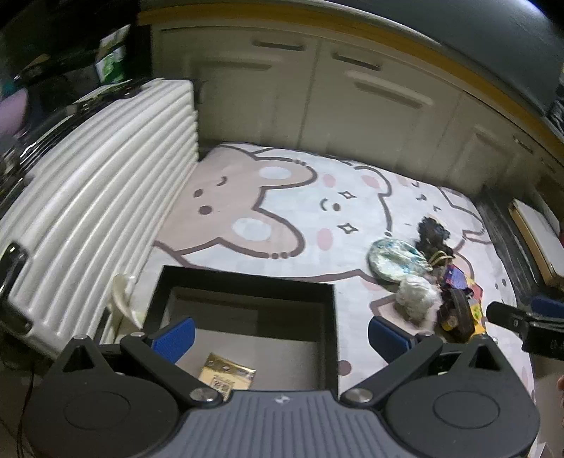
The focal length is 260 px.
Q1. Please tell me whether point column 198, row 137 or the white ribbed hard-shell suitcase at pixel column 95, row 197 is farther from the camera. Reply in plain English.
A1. That would be point column 198, row 137.

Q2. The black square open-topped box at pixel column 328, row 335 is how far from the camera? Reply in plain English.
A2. Around 278 mm.

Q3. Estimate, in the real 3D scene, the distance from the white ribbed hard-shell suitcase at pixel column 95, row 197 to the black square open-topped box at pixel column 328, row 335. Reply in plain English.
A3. approx 295 mm

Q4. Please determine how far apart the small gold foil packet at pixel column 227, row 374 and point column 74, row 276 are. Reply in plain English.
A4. About 192 mm.

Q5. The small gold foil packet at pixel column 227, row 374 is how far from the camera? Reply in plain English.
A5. Looks like 252 mm.

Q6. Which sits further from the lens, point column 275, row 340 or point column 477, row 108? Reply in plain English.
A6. Point column 477, row 108 is the farther one.

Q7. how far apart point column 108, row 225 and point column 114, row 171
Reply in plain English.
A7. That's roughly 64 mm.

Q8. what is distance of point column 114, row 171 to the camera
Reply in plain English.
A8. Maybe 249 mm.

